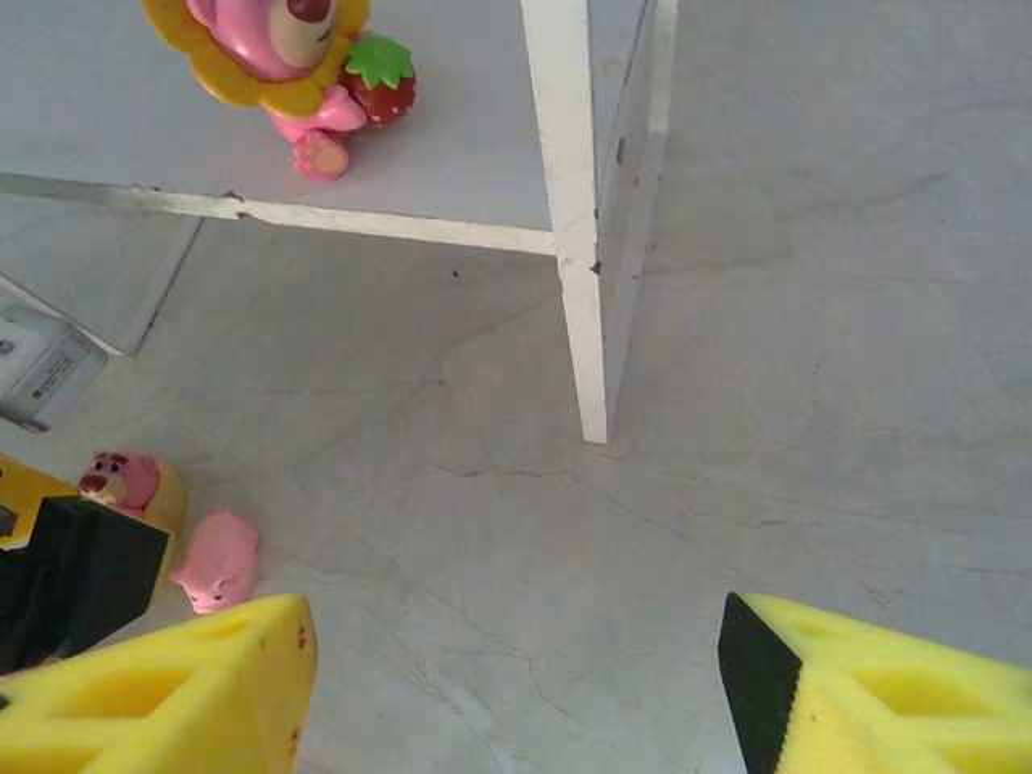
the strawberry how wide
2.0 cm.

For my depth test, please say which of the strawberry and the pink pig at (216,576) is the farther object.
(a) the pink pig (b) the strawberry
(a) the pink pig

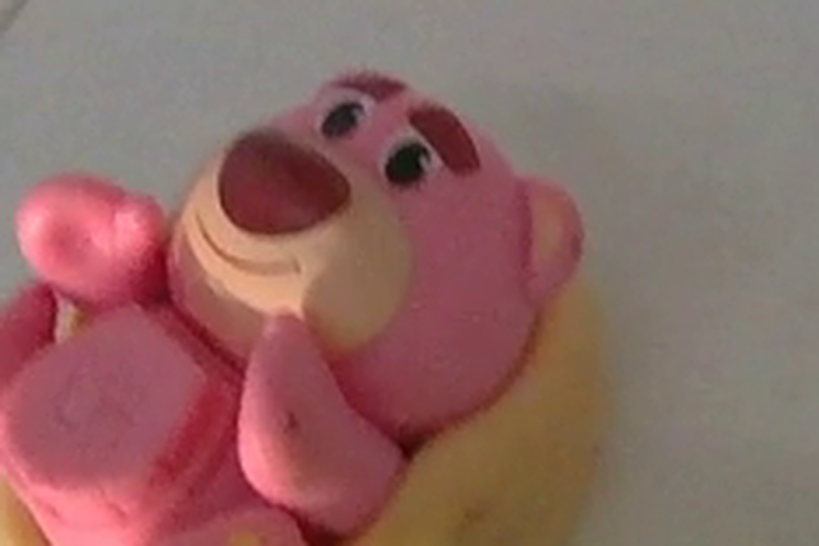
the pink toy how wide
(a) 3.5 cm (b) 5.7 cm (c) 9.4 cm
(a) 3.5 cm

